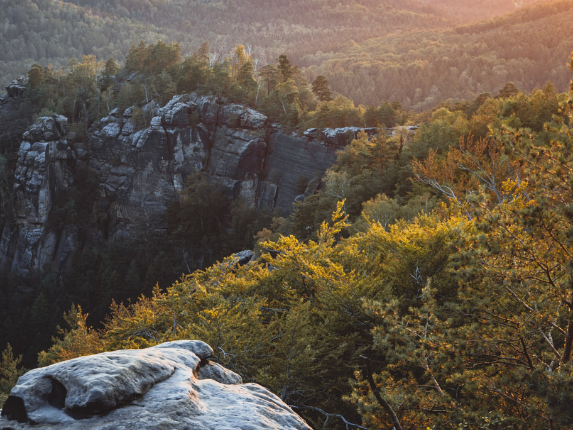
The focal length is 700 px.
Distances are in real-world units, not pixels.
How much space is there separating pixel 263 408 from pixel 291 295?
619 inches

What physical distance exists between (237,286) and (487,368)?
11755 millimetres

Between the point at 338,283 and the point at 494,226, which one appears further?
the point at 338,283

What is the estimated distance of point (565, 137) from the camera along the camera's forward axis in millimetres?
12799

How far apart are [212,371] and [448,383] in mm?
7643

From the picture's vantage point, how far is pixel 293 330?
2122 cm

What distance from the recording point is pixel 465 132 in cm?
5000

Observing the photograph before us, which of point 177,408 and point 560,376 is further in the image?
point 560,376

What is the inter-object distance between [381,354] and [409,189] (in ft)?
94.8

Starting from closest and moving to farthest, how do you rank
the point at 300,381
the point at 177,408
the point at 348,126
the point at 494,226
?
1. the point at 177,408
2. the point at 494,226
3. the point at 300,381
4. the point at 348,126

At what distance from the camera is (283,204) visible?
71.5 meters

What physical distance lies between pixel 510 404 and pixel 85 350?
2045 centimetres

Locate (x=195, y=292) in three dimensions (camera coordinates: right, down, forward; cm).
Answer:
(-349, 290, 2680)

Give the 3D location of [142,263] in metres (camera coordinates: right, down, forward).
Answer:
(-16.35, 5.34, 79.62)

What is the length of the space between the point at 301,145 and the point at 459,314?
54555 mm

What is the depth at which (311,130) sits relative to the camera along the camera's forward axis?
70163mm

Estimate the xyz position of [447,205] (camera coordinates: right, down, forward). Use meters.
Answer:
(6.75, -0.44, 29.64)

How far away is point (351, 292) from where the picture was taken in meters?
21.9

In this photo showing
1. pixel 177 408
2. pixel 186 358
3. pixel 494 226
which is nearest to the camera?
pixel 177 408

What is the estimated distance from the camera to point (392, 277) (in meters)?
23.2

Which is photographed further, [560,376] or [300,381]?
[300,381]

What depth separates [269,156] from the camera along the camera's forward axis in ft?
245

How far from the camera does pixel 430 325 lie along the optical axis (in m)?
15.3
